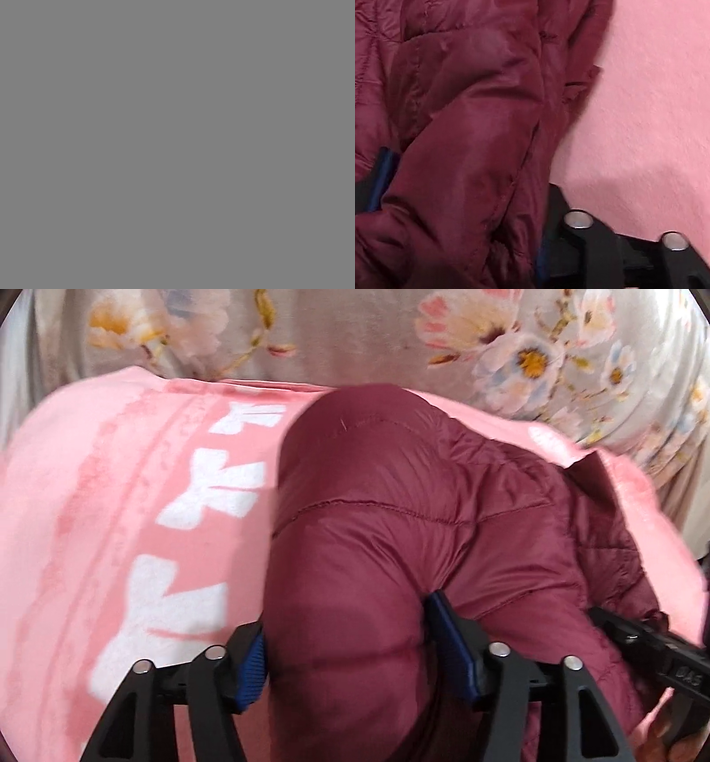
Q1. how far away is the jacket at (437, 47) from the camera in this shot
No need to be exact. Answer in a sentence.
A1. Along the camera's viewing axis, the jacket at (437, 47) is 11 cm out.

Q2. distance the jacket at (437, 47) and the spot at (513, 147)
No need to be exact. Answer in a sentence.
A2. The segment joining the jacket at (437, 47) and the spot at (513, 147) has a length of 5 cm.

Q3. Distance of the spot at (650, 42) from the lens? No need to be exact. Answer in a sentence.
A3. The estimated depth of the spot at (650, 42) from the camera is 18 cm.

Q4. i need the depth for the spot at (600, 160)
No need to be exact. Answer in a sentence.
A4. Along the camera's viewing axis, the spot at (600, 160) is 15 cm out.

